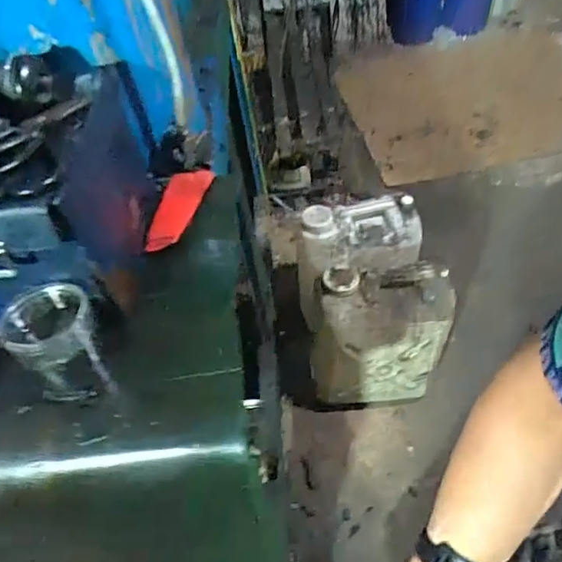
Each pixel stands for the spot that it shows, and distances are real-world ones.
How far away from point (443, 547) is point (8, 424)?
419mm

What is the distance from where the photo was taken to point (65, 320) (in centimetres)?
53.6

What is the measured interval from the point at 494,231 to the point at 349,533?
1130 millimetres

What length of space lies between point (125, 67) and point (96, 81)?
4.6 centimetres

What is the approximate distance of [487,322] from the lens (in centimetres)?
151.0

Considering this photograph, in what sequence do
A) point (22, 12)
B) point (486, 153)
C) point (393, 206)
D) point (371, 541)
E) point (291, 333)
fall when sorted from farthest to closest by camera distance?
point (486, 153) → point (291, 333) → point (393, 206) → point (371, 541) → point (22, 12)

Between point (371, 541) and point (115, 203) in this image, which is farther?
point (371, 541)

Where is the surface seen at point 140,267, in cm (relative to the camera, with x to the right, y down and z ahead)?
(-17.5, -1.7, 67.2)

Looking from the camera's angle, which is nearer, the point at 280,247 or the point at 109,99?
the point at 109,99

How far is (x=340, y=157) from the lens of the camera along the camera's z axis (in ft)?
6.824

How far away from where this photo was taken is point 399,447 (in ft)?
4.681

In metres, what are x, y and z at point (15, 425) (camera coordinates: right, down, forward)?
(-0.258, 0.141, 0.529)

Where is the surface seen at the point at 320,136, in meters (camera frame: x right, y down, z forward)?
(0.149, -0.542, 2.008)

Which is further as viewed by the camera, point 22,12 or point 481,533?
point 22,12

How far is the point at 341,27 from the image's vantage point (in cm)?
250.6

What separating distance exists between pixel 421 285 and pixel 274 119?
3.847ft

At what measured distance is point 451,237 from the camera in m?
1.838

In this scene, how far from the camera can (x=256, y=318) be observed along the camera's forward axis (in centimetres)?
150.9

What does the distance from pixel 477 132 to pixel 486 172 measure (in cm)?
18.3

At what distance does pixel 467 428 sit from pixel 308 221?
1081 millimetres

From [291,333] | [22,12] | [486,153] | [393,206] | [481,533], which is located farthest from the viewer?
[486,153]

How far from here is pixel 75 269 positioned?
0.542 m

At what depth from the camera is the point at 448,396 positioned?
4.892 ft
